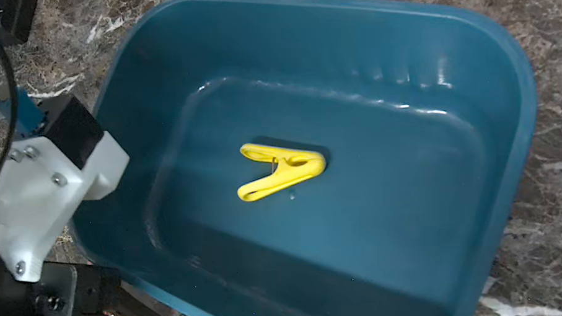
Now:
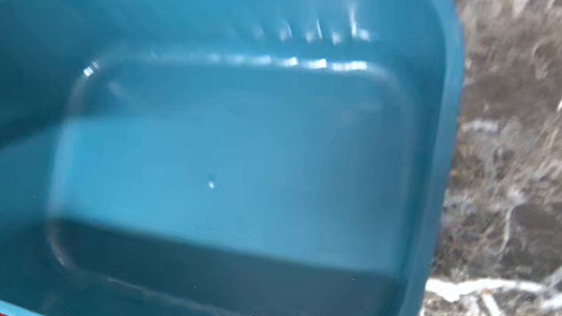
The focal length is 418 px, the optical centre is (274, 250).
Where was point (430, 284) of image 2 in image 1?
[489, 303]
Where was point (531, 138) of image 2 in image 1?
out of view
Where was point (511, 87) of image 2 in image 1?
out of view
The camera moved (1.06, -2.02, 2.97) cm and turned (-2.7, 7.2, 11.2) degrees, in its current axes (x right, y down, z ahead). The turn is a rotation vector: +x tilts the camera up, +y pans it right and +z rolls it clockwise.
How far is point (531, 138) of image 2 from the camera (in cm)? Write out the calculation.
In image 1: out of view, so can't triangulate
Depth ≈ 19.2 cm
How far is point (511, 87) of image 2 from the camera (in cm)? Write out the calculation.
In image 1: out of view, so can't triangulate
Depth ≈ 19.6 cm
